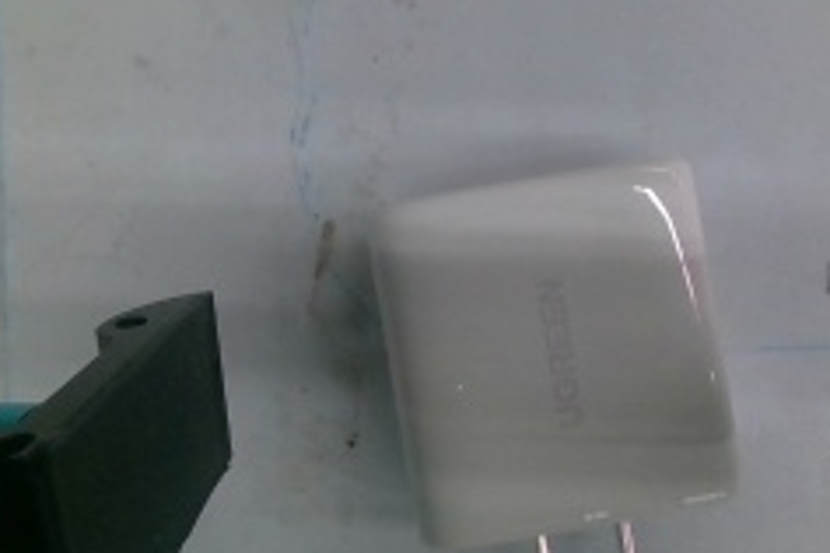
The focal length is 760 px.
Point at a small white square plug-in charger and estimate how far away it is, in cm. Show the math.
Location: (541, 274)
Endpoints: (527, 184), (582, 526)
Apparent size = sqrt((582 - 527)^2 + (526 - 184)^2) = 346 px
Real size ≈ 4.8 cm
Distance = focal length * real size / apparent size = 760 * 4.8 / 346 = 10.5 cm
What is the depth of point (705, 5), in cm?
12.8
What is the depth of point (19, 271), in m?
0.129
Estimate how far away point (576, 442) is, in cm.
10.4
